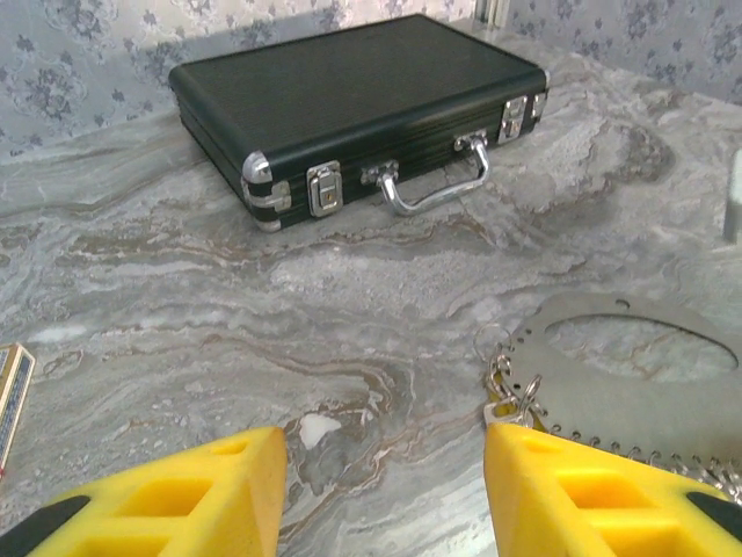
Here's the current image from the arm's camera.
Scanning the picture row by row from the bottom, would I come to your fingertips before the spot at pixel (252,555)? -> No.
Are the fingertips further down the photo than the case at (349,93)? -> Yes.
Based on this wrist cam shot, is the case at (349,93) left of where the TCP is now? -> Yes
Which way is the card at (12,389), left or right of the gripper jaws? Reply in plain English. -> The lateral correction needed for the card at (12,389) is to the left.
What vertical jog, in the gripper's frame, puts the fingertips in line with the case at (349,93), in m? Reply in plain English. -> The up/down move of the end effector in its own frame that lines it up with the case at (349,93) is 0.049 m up.
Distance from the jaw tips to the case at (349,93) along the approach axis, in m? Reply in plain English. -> The case at (349,93) lies ahead of the gripper tips, along the gripper axis, by 0.334 m.
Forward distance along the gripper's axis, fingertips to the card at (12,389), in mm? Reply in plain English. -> The fingertips would draw even with the card at (12,389) after a forward move of 122 mm.
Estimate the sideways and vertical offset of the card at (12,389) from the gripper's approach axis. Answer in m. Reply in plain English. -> The alignment correction needed for the card at (12,389) in gripper coordinates is 0.199 m left and 0.086 m down.
